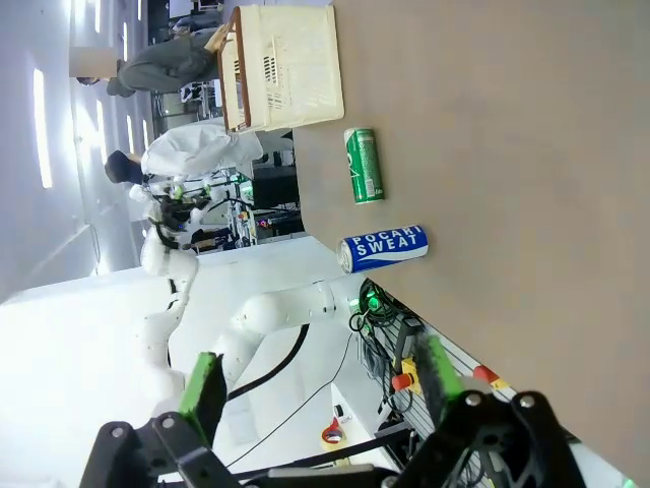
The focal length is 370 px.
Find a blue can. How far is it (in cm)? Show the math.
Position in the image: (385, 247)
Opposite edges: (338, 257), (428, 240)
Apparent size = sqrt((428 - 338)^2 + (257 - 240)^2) = 92 px
True size: about 13.8 cm
Depth = focal length * true size / apparent size = 370 * 13.8 / 92 = 55.5 cm
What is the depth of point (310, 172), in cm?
99.7
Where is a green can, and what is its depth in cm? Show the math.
Position in the image: (365, 166)
Opposite edges: (358, 128), (370, 201)
Apparent size = sqrt((370 - 358)^2 + (201 - 128)^2) = 74 px
True size: about 12.9 cm
Depth = focal length * true size / apparent size = 370 * 12.9 / 74 = 64.5 cm
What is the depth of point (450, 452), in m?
0.076
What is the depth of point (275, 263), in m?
2.057
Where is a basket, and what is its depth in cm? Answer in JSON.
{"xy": [289, 66], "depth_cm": 64.5}
